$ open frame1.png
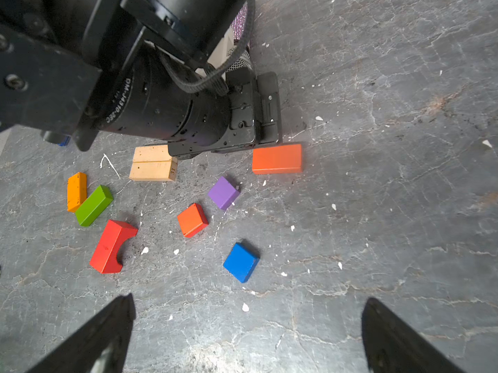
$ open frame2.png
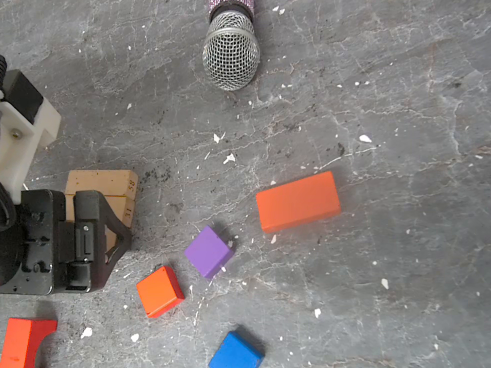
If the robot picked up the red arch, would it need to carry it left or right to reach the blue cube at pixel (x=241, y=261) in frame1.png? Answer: right
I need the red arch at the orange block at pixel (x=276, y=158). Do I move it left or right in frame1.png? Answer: right
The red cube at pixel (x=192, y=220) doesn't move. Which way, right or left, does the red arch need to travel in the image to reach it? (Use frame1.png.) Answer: right
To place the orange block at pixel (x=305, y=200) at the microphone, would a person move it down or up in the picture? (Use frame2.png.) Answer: up
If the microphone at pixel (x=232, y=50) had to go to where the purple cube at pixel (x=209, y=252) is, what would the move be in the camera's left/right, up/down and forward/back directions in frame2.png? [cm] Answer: left: 1.9 cm, down: 15.2 cm, forward: 0.1 cm
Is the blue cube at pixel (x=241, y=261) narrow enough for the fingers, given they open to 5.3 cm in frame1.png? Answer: yes
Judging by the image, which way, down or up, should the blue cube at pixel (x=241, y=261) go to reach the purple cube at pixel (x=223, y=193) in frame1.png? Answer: up
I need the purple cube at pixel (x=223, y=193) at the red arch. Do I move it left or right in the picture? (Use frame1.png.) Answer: left
